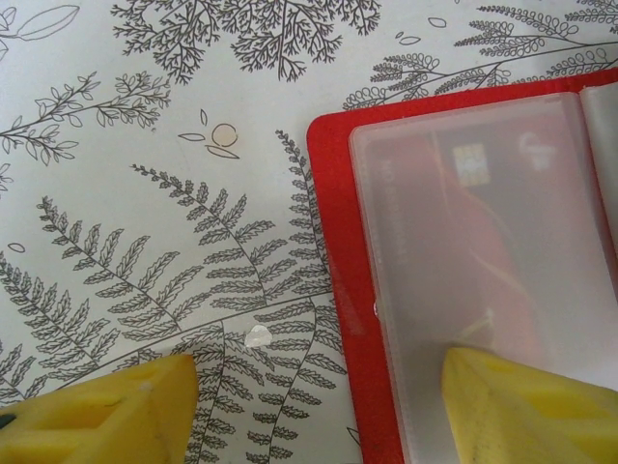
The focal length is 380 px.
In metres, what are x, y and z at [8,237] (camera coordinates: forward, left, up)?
(0.108, 0.088, -0.001)

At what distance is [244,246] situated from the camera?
0.106 metres

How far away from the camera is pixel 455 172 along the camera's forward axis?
0.105 m

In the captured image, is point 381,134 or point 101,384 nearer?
point 101,384

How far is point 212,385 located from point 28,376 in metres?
0.052

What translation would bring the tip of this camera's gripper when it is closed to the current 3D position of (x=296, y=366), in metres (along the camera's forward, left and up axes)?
(0.007, 0.006, -0.002)

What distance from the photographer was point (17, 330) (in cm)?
10.5

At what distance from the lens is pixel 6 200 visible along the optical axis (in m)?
0.110

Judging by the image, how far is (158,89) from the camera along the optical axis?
11.2cm

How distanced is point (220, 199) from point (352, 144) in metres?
0.041

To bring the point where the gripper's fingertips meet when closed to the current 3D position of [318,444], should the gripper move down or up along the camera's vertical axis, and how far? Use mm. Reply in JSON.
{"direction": "down", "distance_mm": 21}

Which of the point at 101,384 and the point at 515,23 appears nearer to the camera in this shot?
the point at 101,384

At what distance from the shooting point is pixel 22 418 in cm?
6.4

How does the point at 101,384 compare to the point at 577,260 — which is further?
the point at 577,260

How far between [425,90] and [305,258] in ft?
0.197

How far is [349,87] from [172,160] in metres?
0.056

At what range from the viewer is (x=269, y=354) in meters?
0.102

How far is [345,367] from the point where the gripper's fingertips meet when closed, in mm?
10

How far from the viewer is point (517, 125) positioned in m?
0.104

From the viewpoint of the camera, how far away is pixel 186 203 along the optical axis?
0.353ft

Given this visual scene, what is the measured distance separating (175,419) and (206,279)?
36mm

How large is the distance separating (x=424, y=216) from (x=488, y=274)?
0.076ft

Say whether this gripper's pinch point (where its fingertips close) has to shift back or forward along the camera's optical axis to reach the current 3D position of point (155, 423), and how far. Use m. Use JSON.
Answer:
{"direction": "back", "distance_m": 0.022}

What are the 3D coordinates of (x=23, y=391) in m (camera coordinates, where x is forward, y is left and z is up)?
(0.103, 0.080, -0.044)

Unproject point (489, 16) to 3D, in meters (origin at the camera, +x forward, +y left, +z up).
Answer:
(0.112, -0.053, 0.065)
